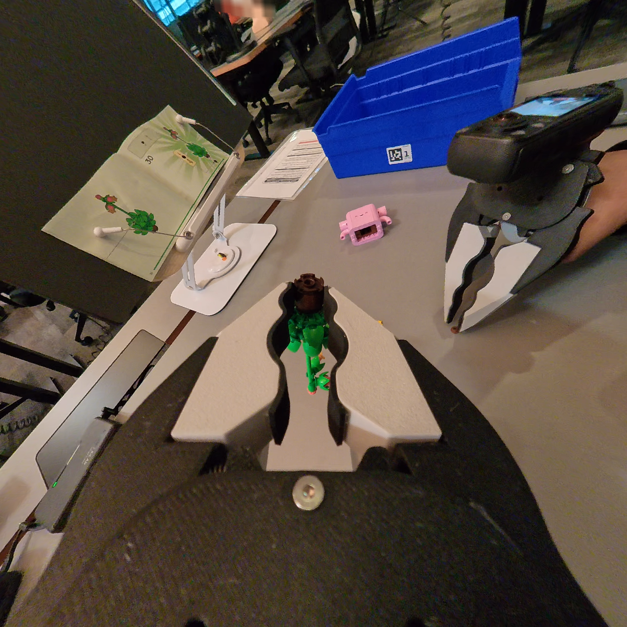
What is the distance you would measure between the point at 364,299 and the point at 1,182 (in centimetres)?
39.0

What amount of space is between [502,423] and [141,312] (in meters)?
0.626

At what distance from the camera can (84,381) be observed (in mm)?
498

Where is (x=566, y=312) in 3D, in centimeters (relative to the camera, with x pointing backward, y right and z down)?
(-25.6, 24.6, -0.1)

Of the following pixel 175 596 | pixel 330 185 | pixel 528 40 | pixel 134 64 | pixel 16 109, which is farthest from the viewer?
pixel 528 40

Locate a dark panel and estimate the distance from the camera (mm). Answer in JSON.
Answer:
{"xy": [85, 102], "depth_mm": 305}

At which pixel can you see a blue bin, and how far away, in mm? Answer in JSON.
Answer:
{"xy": [424, 112], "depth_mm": 377}

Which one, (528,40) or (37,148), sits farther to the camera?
(528,40)

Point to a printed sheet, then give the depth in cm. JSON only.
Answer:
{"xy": [288, 166], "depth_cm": 66.7}

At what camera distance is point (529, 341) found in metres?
0.255

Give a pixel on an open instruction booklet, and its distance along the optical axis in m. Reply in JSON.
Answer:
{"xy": [136, 193], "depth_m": 0.323}

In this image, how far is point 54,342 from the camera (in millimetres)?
2120

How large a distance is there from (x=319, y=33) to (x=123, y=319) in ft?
7.358

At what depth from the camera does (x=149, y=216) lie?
0.327 meters

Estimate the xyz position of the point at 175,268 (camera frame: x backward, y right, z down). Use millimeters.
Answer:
(-341, -179, -58)

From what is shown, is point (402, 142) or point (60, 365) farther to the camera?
point (60, 365)

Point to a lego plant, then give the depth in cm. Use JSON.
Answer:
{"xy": [310, 334], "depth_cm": 13.9}

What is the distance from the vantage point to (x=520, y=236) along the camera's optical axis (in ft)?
0.694

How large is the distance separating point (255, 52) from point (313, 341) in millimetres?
2378

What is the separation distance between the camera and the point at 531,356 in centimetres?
24.7

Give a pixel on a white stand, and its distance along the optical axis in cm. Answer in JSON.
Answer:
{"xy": [220, 268], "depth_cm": 50.9}

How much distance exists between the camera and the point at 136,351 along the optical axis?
48.8cm

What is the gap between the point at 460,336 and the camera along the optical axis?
282mm
